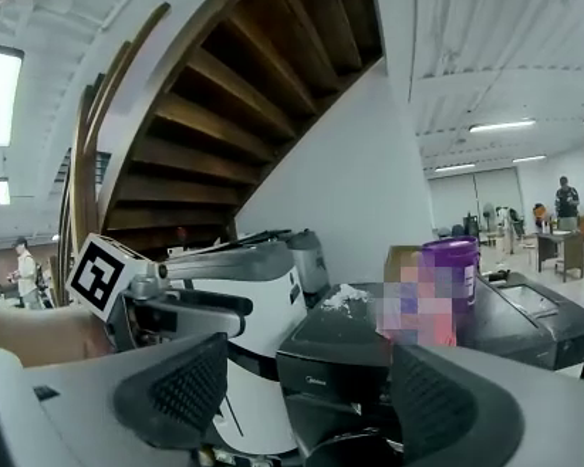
### Give me the range from the camera to point (246, 426). In feet, please. Just the number.
2.1

### Give the depth of point (253, 139) relative to the camera. In feet, please. Just the number.
5.2

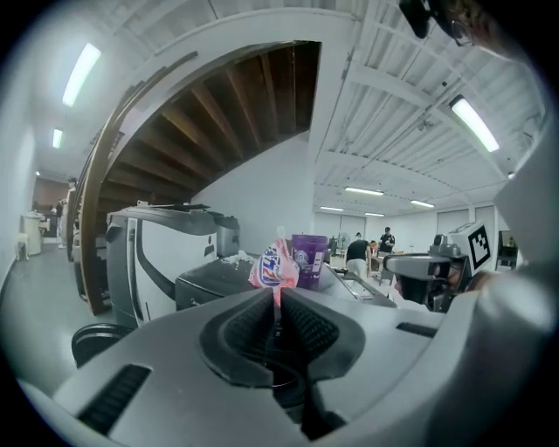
### Give me the range from the camera to point (210, 157). In feet, please. Just the number.
4.4

### Give the depth of point (324, 223) relative to the camera. In feet, please. Just the number.
17.7

